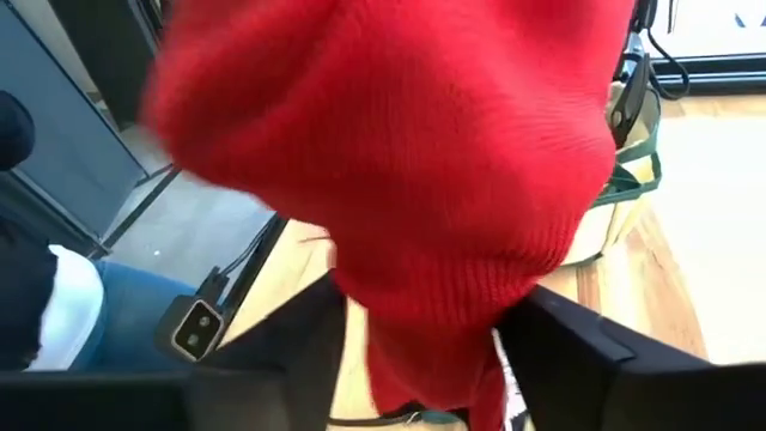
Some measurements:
Check the distance from my fingertips to the cloth at (407, 156). [inches]
Answer: ~2.2 inches.
